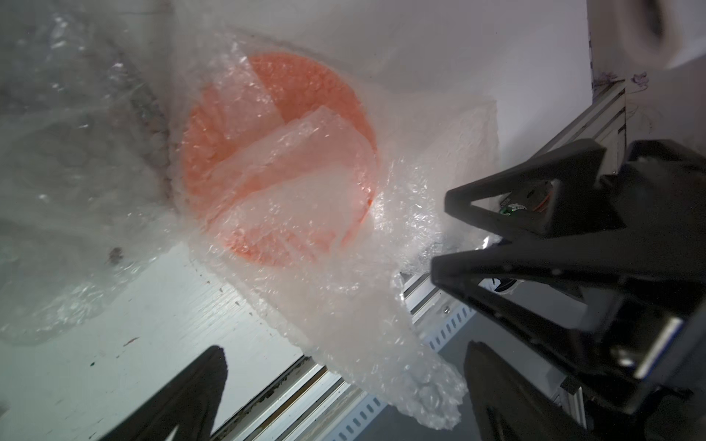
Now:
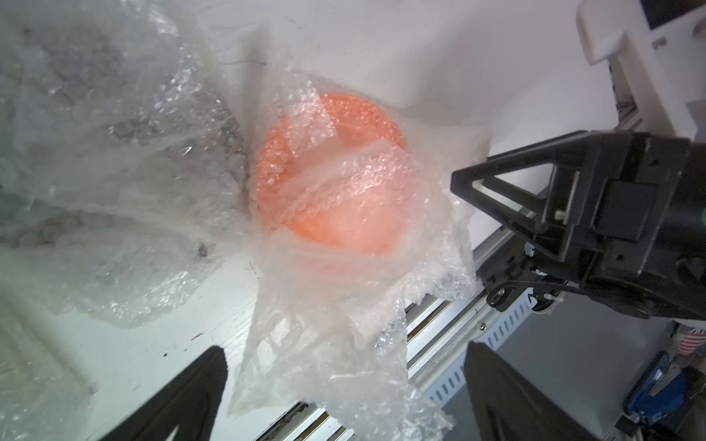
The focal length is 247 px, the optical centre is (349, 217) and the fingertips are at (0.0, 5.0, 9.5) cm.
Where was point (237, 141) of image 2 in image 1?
[154, 117]
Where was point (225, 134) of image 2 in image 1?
[136, 108]
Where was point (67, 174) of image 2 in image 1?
out of view
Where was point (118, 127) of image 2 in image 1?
out of view
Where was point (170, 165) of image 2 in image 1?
[58, 148]
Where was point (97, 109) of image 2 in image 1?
out of view
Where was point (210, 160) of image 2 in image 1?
[116, 142]
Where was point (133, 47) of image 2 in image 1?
out of view
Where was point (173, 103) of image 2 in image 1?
[44, 67]
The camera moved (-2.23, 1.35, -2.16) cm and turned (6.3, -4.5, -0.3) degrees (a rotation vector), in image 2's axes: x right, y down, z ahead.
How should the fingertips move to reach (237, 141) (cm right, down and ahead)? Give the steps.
In image 1: (154, 117)
Lens distortion: small
Corrected for the turn = (154, 117) rotated by (-6.3, 4.5, 0.3) degrees = (190, 151)
Disparity in x = 190 - 237 = -47 px
Pixels from centre = 190 - 349 = -159 px
Depth = (focal length * move right - pixels from centre * move ahead) / disparity = (247 * (-2.23) - (-159) * (-2.16)) / (-47) = (-550.81 - 343.44) / (-47) = -894.25 / (-47) = 19.0 cm
Right of the camera: about -8.6 cm
Down from the camera: about -5.5 cm
Offset = (right, down, depth) - fingertips = (-8.6, -5.5, 19.0) - (0.0, 5.0, 9.5) = (-8.6, -10.5, 9.5) cm
Between the fingers? no
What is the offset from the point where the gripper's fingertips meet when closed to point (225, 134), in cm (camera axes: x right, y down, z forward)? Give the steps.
In image 1: (136, 108)
Lens distortion: small
Corrected for the turn = (136, 108) rotated by (-6.3, 4.5, 0.3) degrees = (176, 143)
Disparity in x = 176 - 225 = -49 px
Pixels from centre = 176 - 349 = -173 px
Depth = (focal length * move right - pixels from centre * move ahead) / disparity = (247 * (-2.23) - (-173) * (-2.16)) / (-49) = (-550.81 - 373.68) / (-49) = -924.49 / (-49) = 18.9 cm
Right of the camera: about -9.5 cm
Down from the camera: about -6.0 cm
Offset = (right, down, depth) - fingertips = (-9.5, -6.0, 18.9) - (0.0, 5.0, 9.5) = (-9.5, -11.0, 9.4) cm
Between the fingers? no
